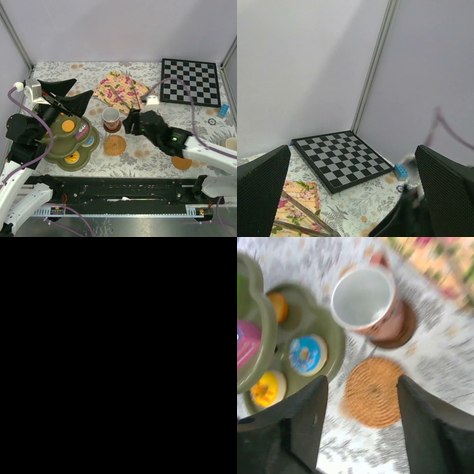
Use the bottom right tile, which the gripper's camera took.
gap fingertips the pink cake at column 238, row 348:
17.6 centimetres.
left or right from the jaws to the woven coaster at column 372, row 391:
Right.
remaining fingertip advance to the woven coaster at column 372, row 391:
9.3 centimetres.
